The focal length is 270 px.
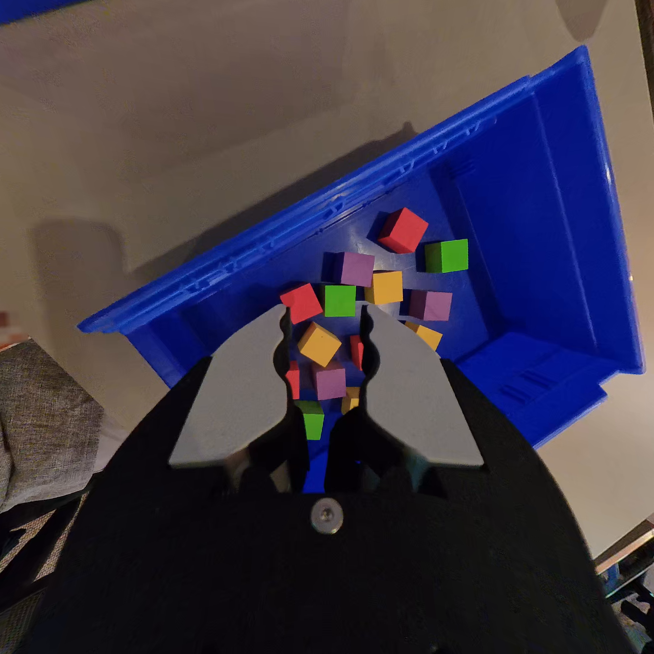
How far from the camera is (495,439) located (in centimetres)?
6.8

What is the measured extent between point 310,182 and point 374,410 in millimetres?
202

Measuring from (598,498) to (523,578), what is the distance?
1.720 feet

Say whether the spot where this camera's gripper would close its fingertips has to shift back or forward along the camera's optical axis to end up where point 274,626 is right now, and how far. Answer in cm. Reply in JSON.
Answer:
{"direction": "back", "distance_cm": 10.6}

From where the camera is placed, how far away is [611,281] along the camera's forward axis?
18.5 centimetres

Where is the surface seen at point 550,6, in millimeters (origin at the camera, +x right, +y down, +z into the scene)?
(188, -268, 230)

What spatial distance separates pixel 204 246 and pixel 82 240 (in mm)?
81

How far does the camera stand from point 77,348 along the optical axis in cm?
20.8

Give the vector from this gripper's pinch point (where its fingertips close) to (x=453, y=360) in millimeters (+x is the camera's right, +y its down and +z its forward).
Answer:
(131, 42, 138)

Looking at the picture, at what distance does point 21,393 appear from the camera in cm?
30.4

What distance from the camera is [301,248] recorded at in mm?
227

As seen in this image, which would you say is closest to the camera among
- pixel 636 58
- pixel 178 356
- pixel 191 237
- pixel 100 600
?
pixel 100 600

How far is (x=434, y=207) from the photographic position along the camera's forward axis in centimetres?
24.4

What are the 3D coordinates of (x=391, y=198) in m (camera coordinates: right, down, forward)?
(0.055, -0.109, 0.234)

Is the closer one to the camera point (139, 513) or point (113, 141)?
point (139, 513)

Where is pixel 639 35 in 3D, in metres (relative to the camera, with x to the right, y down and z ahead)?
(0.287, -0.268, 0.252)

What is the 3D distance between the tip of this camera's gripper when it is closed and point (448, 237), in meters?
0.173

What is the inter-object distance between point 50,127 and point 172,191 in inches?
3.05

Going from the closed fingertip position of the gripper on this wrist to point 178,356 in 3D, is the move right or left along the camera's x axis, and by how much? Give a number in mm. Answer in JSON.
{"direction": "left", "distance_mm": 99}

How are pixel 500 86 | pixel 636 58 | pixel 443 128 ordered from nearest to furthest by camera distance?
pixel 443 128 < pixel 500 86 < pixel 636 58

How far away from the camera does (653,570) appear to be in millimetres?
1551

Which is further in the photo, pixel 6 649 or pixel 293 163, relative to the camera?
pixel 6 649

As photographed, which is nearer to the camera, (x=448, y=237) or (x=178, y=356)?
(x=178, y=356)

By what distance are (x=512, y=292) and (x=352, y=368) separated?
0.544 feet

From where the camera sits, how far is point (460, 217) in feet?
0.823

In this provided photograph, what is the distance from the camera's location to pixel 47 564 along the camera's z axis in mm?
964

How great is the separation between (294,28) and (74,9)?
13.6 centimetres
